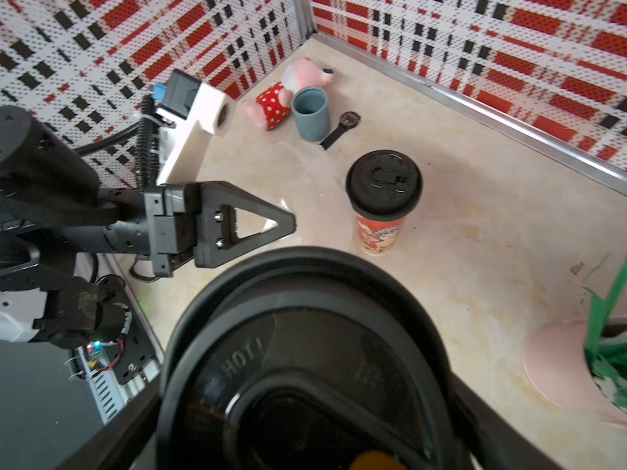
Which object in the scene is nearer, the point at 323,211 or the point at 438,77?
the point at 323,211

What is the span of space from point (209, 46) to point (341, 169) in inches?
16.91

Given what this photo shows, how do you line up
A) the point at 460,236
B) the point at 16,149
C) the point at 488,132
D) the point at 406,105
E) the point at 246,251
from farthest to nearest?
the point at 406,105
the point at 488,132
the point at 460,236
the point at 246,251
the point at 16,149

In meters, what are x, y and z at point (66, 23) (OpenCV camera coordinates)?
(-0.424, -0.337, 0.424)

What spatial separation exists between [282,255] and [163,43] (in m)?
0.678

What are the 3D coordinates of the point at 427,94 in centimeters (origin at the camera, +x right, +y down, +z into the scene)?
(25.2, -29.2, 60.0)

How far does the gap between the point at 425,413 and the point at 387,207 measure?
252mm

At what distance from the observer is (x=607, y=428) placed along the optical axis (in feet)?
1.118

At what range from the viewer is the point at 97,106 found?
518mm

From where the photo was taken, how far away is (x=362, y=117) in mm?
586

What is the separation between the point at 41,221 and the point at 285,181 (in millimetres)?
411

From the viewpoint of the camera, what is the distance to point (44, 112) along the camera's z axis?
1.530 feet

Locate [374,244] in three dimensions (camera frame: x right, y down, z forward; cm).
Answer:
(9.2, 1.3, 40.6)

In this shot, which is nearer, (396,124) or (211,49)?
(396,124)

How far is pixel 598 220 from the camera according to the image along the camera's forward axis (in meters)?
0.432

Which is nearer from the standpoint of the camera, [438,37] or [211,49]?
[438,37]

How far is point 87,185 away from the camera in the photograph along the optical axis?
18.9cm

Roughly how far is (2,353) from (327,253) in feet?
2.610

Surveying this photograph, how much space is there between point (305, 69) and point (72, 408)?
0.736 metres

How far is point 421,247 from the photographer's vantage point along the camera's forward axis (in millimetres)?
458

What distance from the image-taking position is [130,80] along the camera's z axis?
53.5 cm

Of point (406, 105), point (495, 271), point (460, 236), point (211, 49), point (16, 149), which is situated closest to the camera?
point (16, 149)

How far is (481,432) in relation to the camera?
0.068 m
